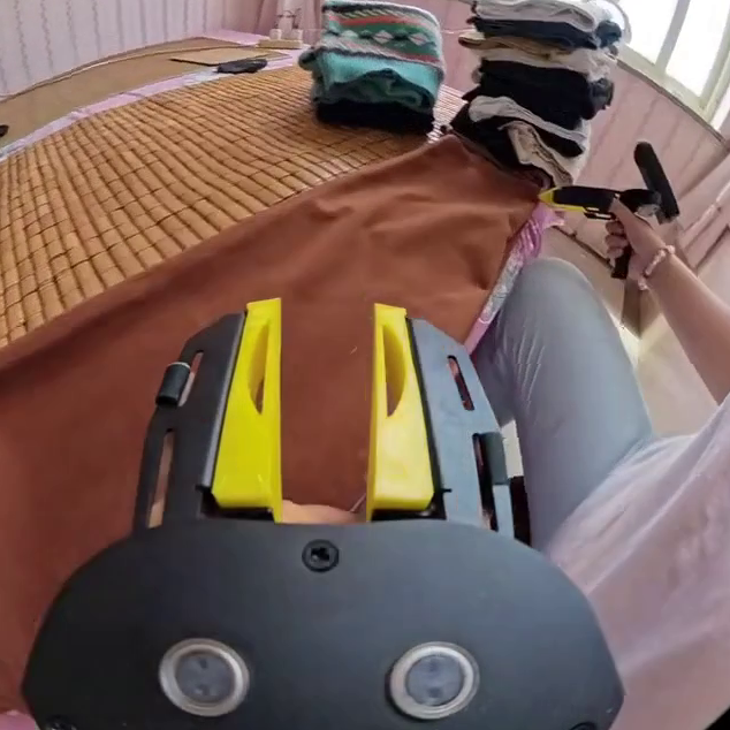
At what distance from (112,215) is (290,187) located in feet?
0.885

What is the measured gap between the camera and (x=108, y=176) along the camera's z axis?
37.1 cm

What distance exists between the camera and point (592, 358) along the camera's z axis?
0.385 meters

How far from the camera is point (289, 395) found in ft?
0.867

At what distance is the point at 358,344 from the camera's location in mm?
303

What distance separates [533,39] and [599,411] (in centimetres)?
66.8

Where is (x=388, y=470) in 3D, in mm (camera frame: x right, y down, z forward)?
(6, 24, 73)

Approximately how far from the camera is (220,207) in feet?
1.209

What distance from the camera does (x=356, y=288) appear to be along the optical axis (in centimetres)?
33.0

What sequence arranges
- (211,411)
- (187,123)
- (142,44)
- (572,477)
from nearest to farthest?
(211,411), (572,477), (187,123), (142,44)

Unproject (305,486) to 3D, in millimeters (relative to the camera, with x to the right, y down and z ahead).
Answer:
(-43, 94, 242)

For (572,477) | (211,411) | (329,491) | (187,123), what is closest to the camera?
(211,411)

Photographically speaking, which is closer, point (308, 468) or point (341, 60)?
point (308, 468)

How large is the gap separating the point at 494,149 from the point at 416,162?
0.793 feet

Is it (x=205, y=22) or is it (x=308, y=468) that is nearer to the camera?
(x=308, y=468)

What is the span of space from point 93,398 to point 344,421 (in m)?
0.214

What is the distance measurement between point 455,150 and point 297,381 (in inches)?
20.17

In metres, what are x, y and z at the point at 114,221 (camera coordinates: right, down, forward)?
(-0.346, -0.184, 0.332)

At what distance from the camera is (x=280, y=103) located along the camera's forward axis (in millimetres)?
578

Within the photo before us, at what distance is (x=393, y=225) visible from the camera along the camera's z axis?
38.7 centimetres

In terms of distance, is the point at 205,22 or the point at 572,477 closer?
the point at 572,477

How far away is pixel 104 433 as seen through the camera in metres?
0.206

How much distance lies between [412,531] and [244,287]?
29.2cm
